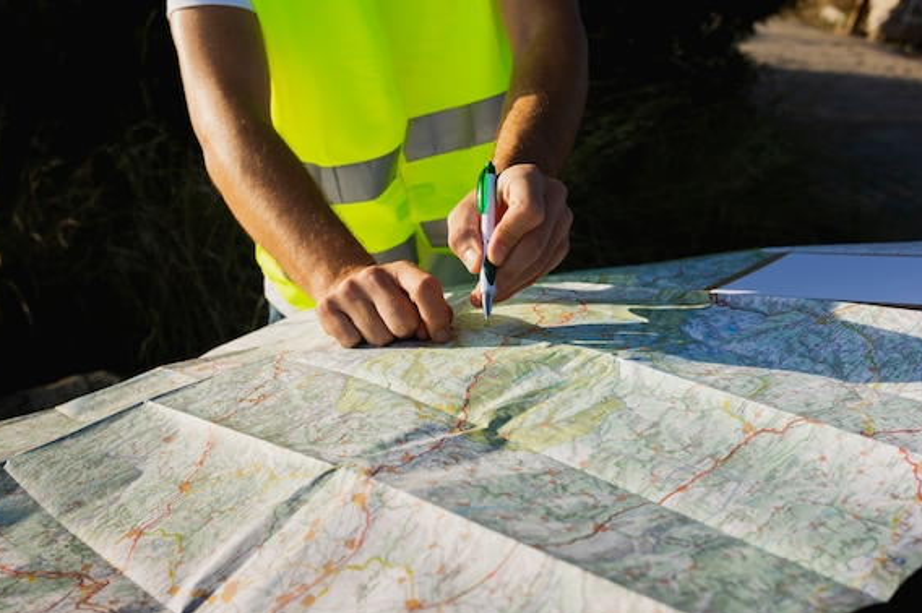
length of the ballpoint pen: 0.4 feet
